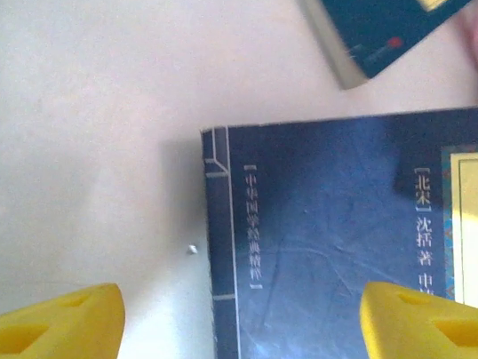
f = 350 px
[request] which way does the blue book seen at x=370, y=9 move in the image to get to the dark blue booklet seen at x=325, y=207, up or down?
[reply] Down.
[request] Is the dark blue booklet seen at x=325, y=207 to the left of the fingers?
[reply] No.
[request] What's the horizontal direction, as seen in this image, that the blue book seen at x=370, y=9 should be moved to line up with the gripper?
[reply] Left.
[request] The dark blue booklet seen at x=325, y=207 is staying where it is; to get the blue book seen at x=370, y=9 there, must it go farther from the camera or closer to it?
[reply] Closer.
